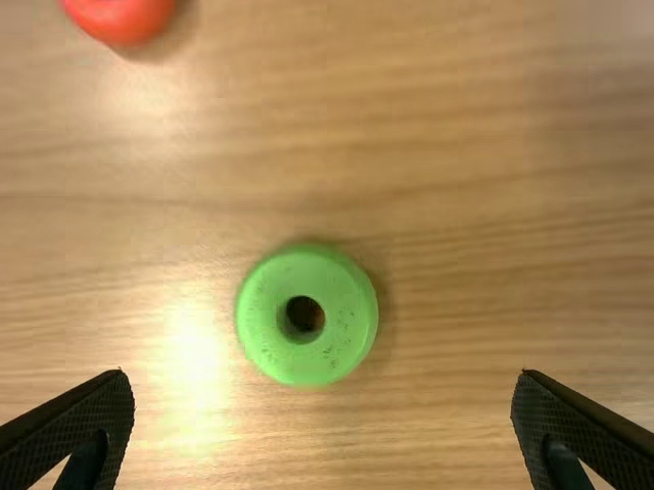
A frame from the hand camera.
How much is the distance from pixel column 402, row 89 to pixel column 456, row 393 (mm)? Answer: Roughly 122 mm in a straight line.
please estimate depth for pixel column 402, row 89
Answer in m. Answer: About 0.153 m from the camera.
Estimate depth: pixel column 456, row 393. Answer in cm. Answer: Looks like 15.7 cm.
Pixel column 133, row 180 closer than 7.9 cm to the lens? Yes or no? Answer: No.
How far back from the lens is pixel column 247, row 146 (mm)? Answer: 162 mm from the camera.
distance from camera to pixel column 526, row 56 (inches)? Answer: Roughly 5.8 in from the viewpoint.
